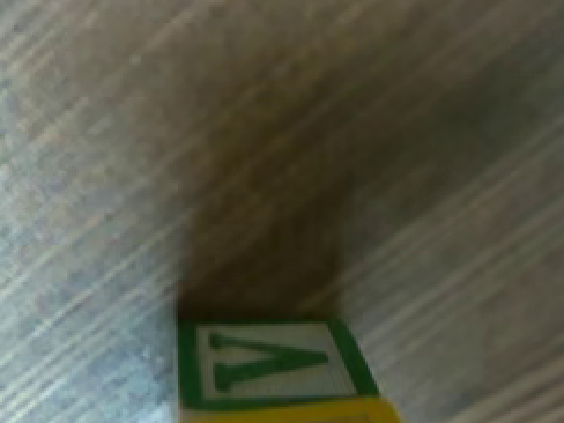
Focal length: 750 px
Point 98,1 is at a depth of 11 centimetres.
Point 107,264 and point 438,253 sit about 6 centimetres from each other.
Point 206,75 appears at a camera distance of 12 centimetres.
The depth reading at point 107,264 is 12 centimetres.
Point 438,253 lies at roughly 13 centimetres from the camera.
